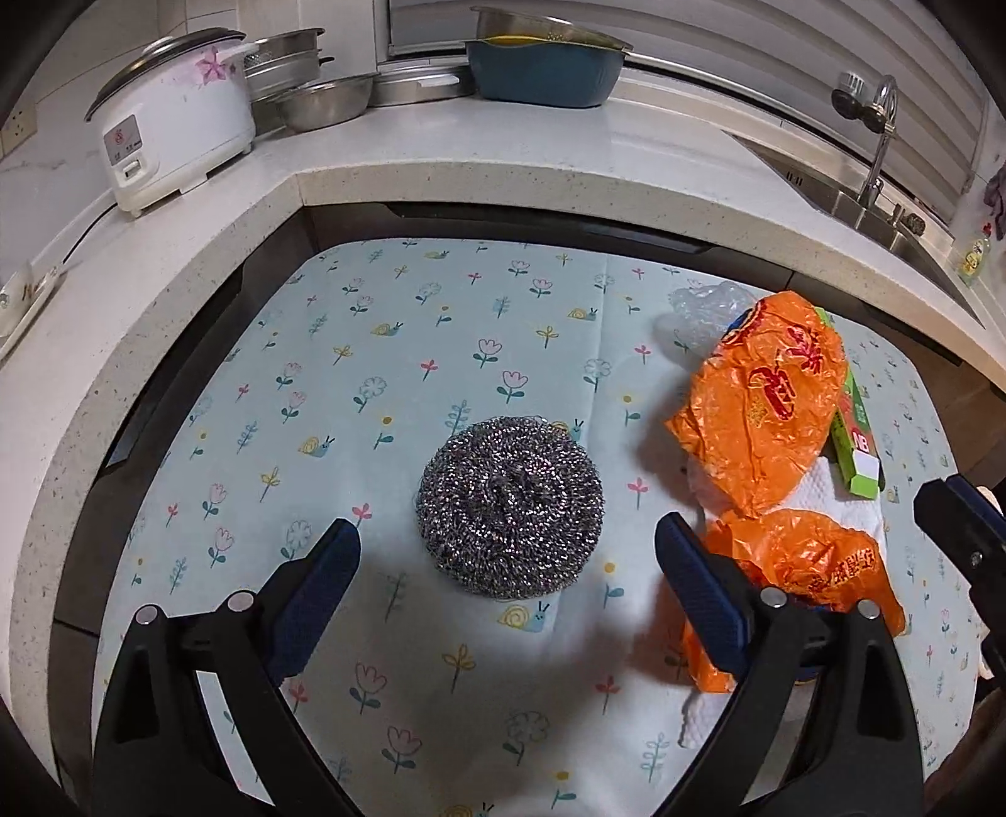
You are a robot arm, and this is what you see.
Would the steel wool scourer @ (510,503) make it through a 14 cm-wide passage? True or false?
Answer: true
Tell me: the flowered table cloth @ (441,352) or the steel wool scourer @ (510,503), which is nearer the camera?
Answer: the steel wool scourer
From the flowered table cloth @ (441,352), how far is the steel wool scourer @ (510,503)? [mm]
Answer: 129 mm
